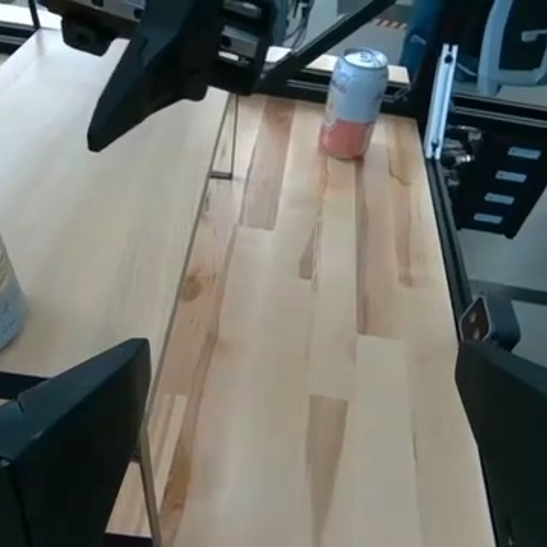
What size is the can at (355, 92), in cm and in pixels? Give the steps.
Real span ≈ 12.8 cm
Endpoints: (340, 156), (367, 49)
Apparent span = √((367 - 340)² + (156 - 49)²) = 110 px
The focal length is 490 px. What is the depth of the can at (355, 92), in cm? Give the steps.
Distance from the camera = focal length · real span / apparent span = 490 · 12.8 / 110 = 57.0 cm
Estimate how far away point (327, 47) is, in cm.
68.0
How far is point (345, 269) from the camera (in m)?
0.498
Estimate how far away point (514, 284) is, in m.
1.739
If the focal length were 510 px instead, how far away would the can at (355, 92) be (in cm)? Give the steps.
Distance from the camera = focal length · real span / apparent span = 510 · 12.8 / 110 = 59.3 cm
